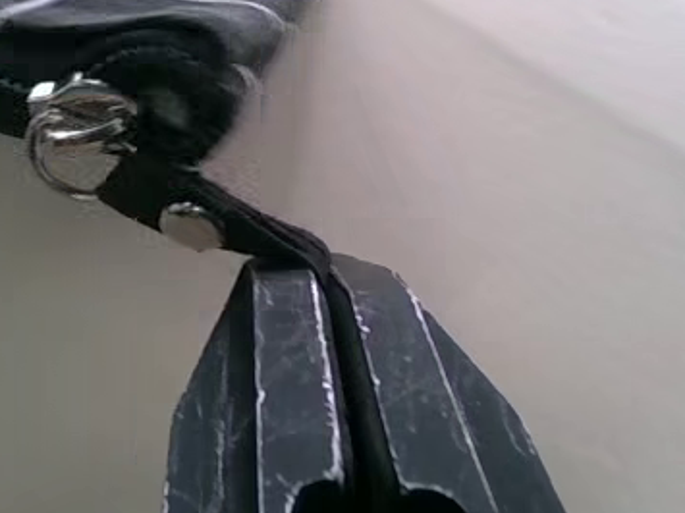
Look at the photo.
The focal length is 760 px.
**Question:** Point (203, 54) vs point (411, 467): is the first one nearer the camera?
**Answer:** no

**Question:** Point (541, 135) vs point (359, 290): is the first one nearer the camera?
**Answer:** no

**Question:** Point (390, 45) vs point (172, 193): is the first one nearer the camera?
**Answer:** no

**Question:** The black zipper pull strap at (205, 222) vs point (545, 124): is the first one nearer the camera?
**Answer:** yes

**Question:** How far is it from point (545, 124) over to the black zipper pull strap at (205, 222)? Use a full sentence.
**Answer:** A straight line from point (545, 124) to the black zipper pull strap at (205, 222) would be 10.5 cm long.

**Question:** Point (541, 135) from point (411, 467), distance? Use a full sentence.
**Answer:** Going straight from point (541, 135) to point (411, 467) covers 12.1 cm.

